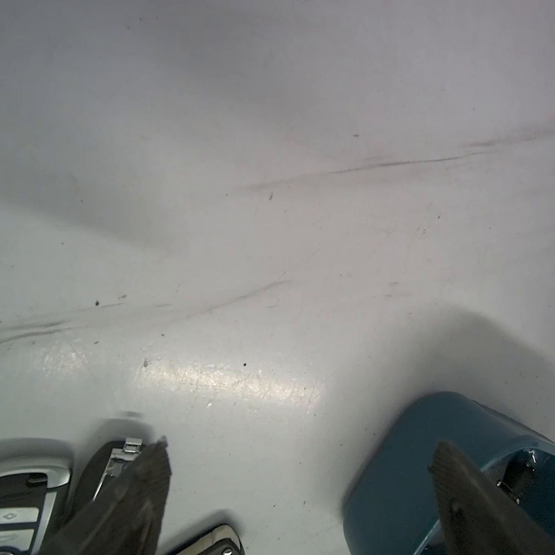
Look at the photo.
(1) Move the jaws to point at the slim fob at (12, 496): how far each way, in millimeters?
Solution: It needs 125 millimetres left and 57 millimetres down.
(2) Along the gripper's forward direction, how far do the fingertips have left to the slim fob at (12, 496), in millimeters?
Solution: 21 millimetres more.
